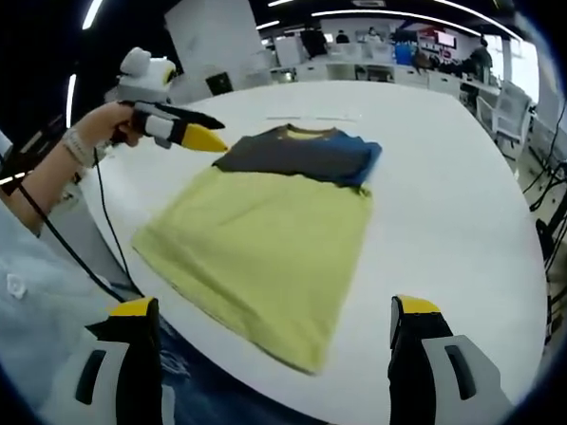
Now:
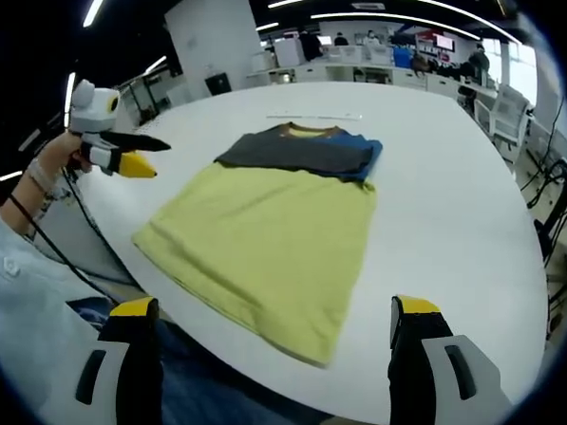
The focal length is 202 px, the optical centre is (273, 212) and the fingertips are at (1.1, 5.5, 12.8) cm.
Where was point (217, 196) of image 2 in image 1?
[214, 202]
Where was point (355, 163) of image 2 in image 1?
[352, 167]
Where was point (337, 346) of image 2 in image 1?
[327, 354]
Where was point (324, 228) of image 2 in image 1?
[318, 235]
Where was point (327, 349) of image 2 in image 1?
[317, 357]
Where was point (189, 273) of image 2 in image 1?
[185, 279]
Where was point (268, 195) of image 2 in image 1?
[264, 201]
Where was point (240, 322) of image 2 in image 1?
[233, 328]
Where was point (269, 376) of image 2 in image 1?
[261, 381]
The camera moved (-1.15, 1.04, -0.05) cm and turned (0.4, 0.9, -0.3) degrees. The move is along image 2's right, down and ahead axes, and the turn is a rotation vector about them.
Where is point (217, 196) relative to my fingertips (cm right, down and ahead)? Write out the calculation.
Same point in image 1: (214, 202)
Lens distortion: small
Without the rotation = (214, 202) rotated by (-0.4, -0.9, 0.3) degrees = (211, 203)
Disparity in y = 203 - 196 = 7 px, too small to triangulate
Depth: about 34.3 cm
Right of the camera: about -9.8 cm
Down from the camera: about -2.8 cm
Offset = (right, down, depth) - fingertips = (-9.8, -2.8, 34.3) - (1.1, 5.5, 12.8) = (-10.9, -8.3, 21.5) cm
Between the fingers? no
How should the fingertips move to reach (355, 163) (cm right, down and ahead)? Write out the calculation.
Same point in image 1: (352, 167)
Lens distortion: small
Without the rotation = (352, 167) rotated by (-0.4, -0.9, 0.3) degrees = (348, 169)
Disparity in x = 348 - 355 = -7 px, too small to triangulate
Depth: about 31.0 cm
Right of the camera: about 13.6 cm
Down from the camera: about -8.2 cm
Offset = (right, down, depth) - fingertips = (13.6, -8.2, 31.0) - (1.1, 5.5, 12.8) = (12.5, -13.7, 18.2) cm
Between the fingers? no
